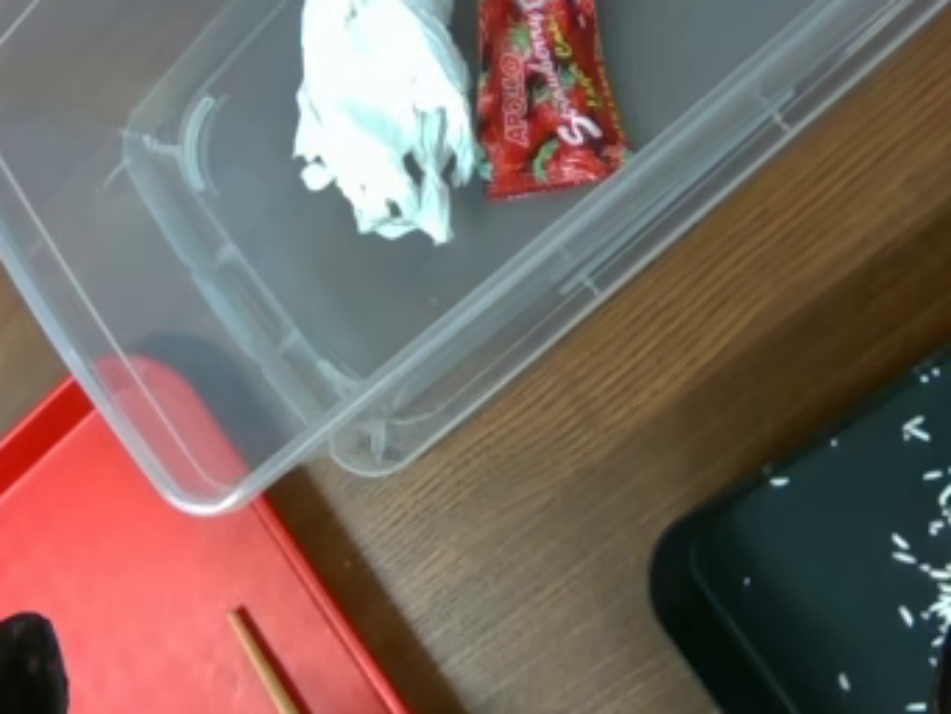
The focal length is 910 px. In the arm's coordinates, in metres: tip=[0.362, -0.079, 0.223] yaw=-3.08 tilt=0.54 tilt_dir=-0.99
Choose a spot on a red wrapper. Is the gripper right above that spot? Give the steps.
Red wrapper: at (550, 124)
Going straight down, the gripper lands at: (685, 450)
Gap right in the image ≈ -0.044 m
Gap up in the image ≈ 0.112 m
Image right, in the arm's axes = (cos(yaw), sin(yaw)) = (cos(-3.08), sin(-3.08)) = (-0.998, -0.062)
Image up, in the arm's axes = (-sin(yaw), cos(yaw)) = (0.062, -0.998)
Move = gap right × image right + gap up × image up = -0.044 × (-0.998, -0.062) + 0.112 × (0.062, -0.998) = (0.051, -0.109) m
New position = tip + move = (0.362, -0.079) + (0.051, -0.109) = (0.413, -0.188) m
Distance to move = √(0.051² + (-0.109)²) = 0.120 m
Lined up (within 0.02 m)? 0.120 ≥ 0.02, so no
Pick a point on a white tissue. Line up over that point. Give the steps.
White tissue: at (383, 79)
Going straight down, the gripper lands at: (685, 450)
Gap right in the image ≈ -0.102 m
Gap up in the image ≈ 0.130 m
Image right, in the arm's axes = (cos(yaw), sin(yaw)) = (cos(-3.08), sin(-3.08)) = (-0.998, -0.062)
Image up, in the arm's axes = (-sin(yaw), cos(yaw)) = (0.062, -0.998)
Move = gap right × image right + gap up × image up = -0.102 × (-0.998, -0.062) + 0.130 × (0.062, -0.998) = (0.110, -0.123) m
New position = tip + move = (0.362, -0.079) + (0.110, -0.123) = (0.472, -0.202) m
Distance to move = √(0.110² + (-0.123)²) = 0.165 m
Lined up to begin with (within 0.02 m)? 0.165 ≥ 0.02, so no
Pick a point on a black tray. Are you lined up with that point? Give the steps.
Black tray: at (779, 581)
Going straight down, the gripper lands at: (685, 450)
Gap right in the image ≈ 0.031 m
Gap up in the image ≈ -0.043 m
Image right, in the arm's axes = (cos(yaw), sin(yaw)) = (cos(-3.08), sin(-3.08)) = (-0.998, -0.062)
Image up, in the arm's axes = (-sin(yaw), cos(yaw)) = (0.062, -0.998)
Move = gap right × image right + gap up × image up = 0.031 × (-0.998, -0.062) + (-0.043) × (0.062, -0.998) = (-0.034, 0.041) m
New position = tip + move = (0.362, -0.079) + (-0.034, 0.041) = (0.328, -0.038) m
Distance to move = √((-0.034)² + 0.041²) = 0.053 m
Lined up (within 0.02 m)? 0.053 ≥ 0.02, so no
